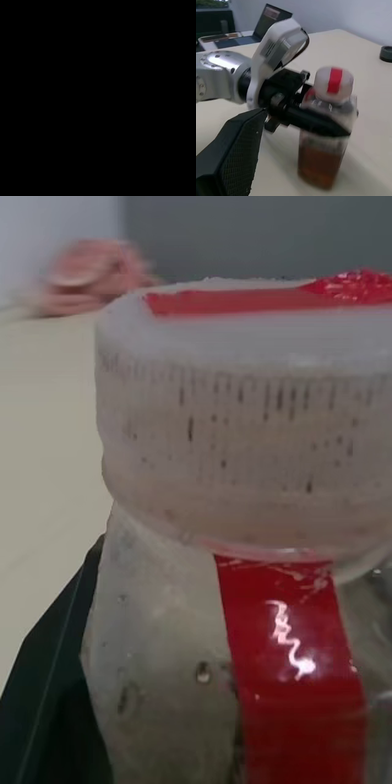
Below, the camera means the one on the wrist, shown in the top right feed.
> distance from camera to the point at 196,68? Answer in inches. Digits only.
9.9
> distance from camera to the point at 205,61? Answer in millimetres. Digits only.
267
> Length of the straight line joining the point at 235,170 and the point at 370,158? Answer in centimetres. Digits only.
28.9
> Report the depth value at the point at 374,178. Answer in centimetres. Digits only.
28.0
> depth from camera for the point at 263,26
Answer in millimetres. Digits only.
1145
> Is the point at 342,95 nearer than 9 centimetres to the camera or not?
no
